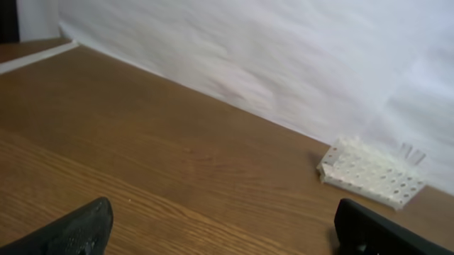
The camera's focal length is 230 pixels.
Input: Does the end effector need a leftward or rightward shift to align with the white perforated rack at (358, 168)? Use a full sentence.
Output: For alignment with the white perforated rack at (358, 168), the direction of travel is right.
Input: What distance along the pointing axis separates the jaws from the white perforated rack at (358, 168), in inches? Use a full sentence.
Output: The forward offset of the white perforated rack at (358, 168) from the gripper's fingertips along the approach axis is 11.8 in.
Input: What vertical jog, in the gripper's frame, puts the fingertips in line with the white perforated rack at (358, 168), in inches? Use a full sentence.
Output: The up/down offset of the white perforated rack at (358, 168) from the tool axis, in gripper coordinates, is 7.6 in down.
